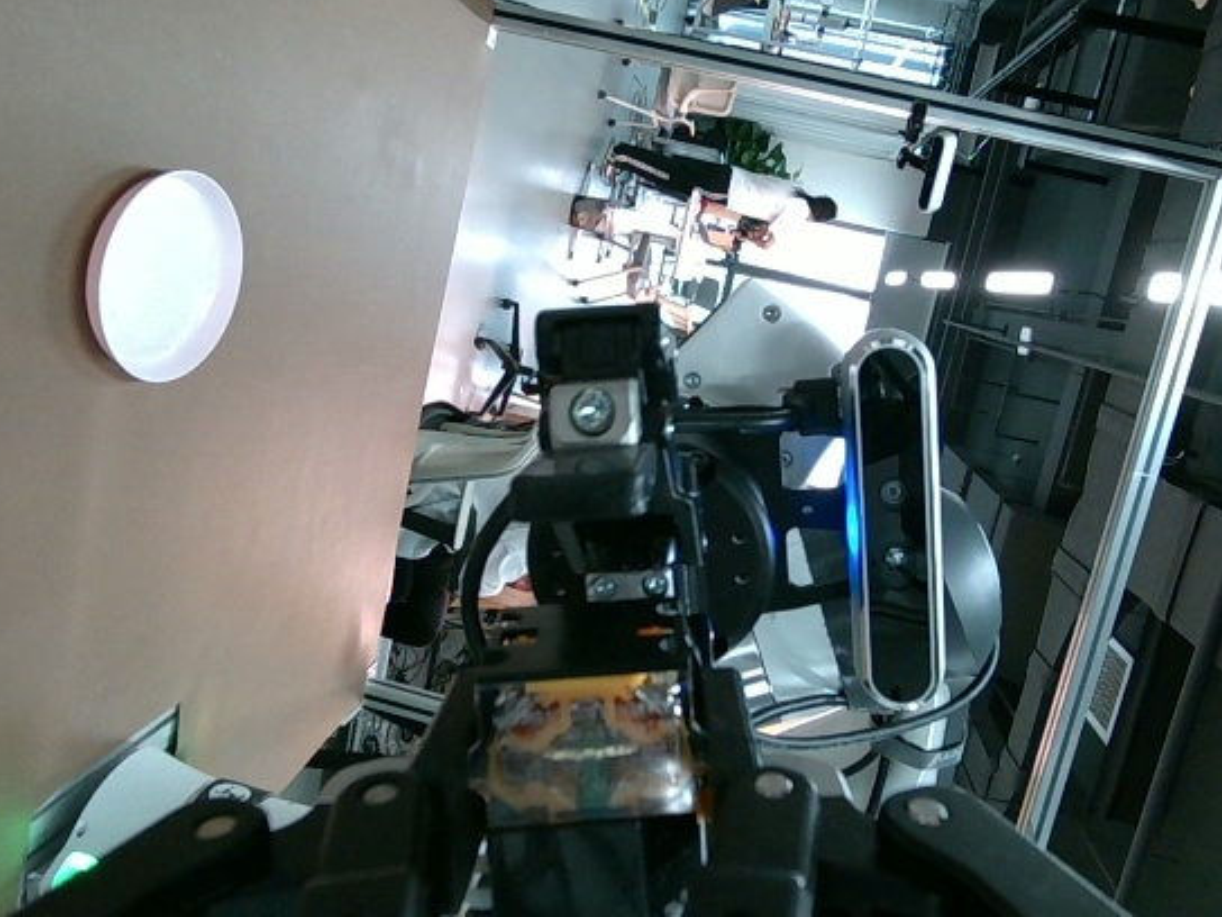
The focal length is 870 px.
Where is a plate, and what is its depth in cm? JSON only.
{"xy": [165, 264], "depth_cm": 76.5}
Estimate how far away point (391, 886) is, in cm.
9.0
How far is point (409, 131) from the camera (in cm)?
123.3
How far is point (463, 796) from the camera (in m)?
0.129
